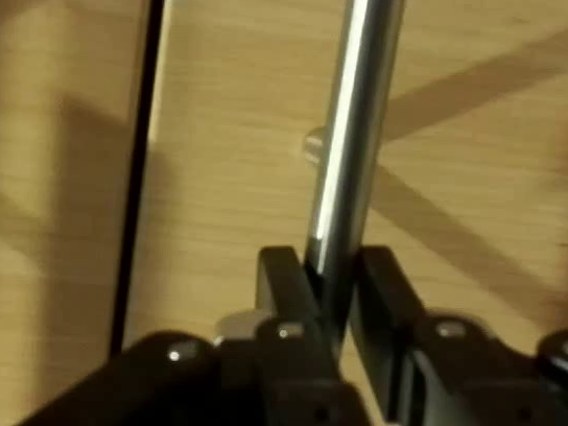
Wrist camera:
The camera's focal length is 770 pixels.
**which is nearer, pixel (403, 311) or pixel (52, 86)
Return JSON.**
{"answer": "pixel (403, 311)"}

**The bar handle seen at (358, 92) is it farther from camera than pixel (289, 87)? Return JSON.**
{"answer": false}

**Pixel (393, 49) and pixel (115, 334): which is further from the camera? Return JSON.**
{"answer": "pixel (115, 334)"}

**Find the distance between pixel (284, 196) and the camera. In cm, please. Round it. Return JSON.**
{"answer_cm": 19}

